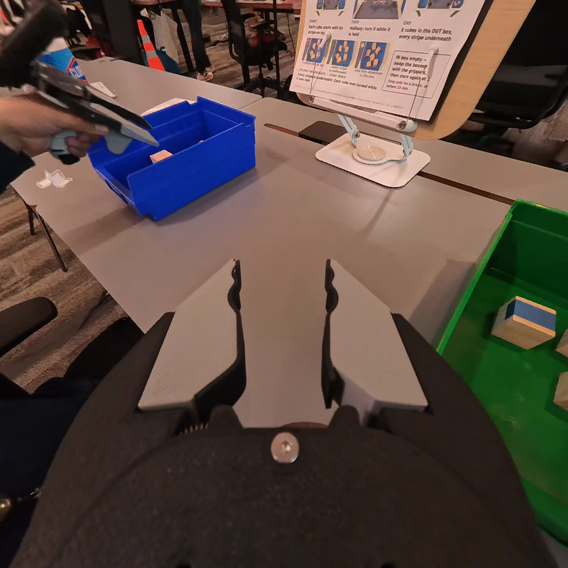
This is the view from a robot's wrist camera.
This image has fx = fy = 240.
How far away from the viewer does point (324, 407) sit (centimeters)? 26.5 centimeters or so.
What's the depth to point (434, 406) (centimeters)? Somewhere near 6.2 centimeters.
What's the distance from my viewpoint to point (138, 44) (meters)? The camera is 1.658 meters from point (138, 44).
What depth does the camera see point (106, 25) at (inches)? Around 101.9 inches.
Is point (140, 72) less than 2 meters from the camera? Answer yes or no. Yes
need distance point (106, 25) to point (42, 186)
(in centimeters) Just about 353.3 centimeters.
